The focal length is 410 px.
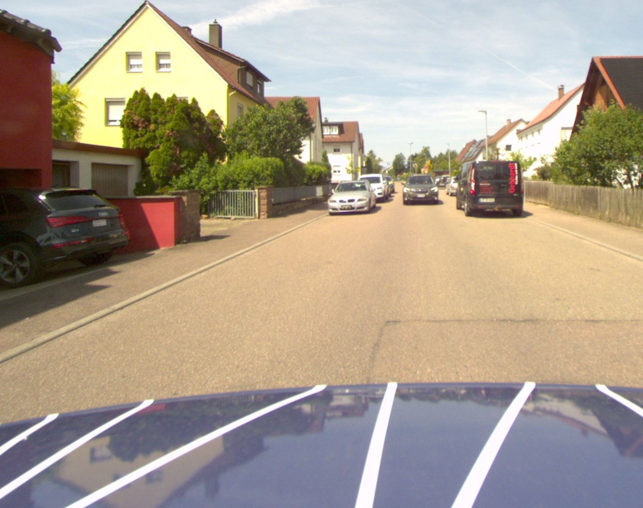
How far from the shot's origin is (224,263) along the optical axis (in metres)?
8.85

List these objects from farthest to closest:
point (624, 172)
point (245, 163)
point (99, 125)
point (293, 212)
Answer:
point (99, 125) → point (293, 212) → point (245, 163) → point (624, 172)

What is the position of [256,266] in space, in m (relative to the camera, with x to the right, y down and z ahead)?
(-1.18, 0.19, 8.46)

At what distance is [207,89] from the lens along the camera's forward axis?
21.4 m

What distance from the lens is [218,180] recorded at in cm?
1597

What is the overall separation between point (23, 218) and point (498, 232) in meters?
10.2

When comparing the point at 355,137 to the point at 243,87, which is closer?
the point at 243,87

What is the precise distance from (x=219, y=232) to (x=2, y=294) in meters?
6.38

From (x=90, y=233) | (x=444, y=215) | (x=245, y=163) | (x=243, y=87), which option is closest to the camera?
(x=90, y=233)

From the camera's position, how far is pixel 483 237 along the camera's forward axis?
10.1 meters

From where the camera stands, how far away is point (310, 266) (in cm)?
801

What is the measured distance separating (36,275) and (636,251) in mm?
10662

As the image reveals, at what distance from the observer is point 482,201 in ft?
42.0

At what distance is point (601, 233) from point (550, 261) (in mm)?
3826

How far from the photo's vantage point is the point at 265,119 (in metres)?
17.2

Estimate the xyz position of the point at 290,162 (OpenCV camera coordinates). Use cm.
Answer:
(-136, -432, 1918)

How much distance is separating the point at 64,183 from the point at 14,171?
416cm

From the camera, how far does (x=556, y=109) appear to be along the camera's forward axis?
124 feet

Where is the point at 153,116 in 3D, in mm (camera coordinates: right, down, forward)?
(-6242, -5291, 16118)

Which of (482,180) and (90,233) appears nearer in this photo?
(90,233)

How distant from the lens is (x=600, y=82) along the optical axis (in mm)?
24291

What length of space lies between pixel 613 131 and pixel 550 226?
13.4 feet

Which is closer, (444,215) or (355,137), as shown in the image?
(444,215)
